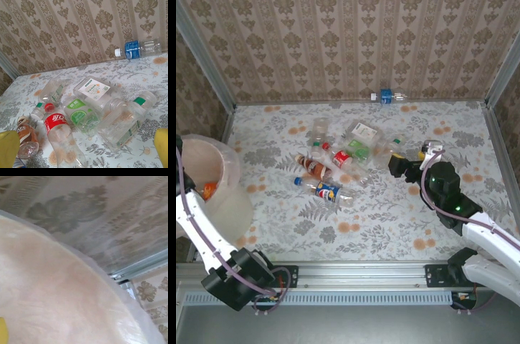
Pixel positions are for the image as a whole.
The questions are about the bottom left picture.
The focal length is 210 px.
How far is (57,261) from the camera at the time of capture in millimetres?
131

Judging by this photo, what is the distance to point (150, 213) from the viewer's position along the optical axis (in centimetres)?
21.3

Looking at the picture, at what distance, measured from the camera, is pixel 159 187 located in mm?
158

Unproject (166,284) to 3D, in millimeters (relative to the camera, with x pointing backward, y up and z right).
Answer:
(-606, -73, 244)

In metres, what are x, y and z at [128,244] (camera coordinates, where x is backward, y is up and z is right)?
(-0.327, 0.026, 0.072)

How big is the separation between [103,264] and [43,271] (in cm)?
29.8

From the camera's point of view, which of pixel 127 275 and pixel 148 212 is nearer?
pixel 148 212

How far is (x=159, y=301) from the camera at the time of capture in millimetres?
627

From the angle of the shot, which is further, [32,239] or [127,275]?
[127,275]

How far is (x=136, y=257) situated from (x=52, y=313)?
1.232 feet

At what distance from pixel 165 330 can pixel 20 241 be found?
2.044 ft

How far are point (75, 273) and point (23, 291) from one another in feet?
0.18

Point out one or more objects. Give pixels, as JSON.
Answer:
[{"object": "clear bag", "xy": [148, 329]}]

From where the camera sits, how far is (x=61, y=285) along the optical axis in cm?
15.0

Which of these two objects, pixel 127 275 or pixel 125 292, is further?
pixel 127 275

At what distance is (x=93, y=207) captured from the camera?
0.16 meters

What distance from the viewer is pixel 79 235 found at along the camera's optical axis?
0.21m

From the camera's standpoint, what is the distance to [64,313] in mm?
174
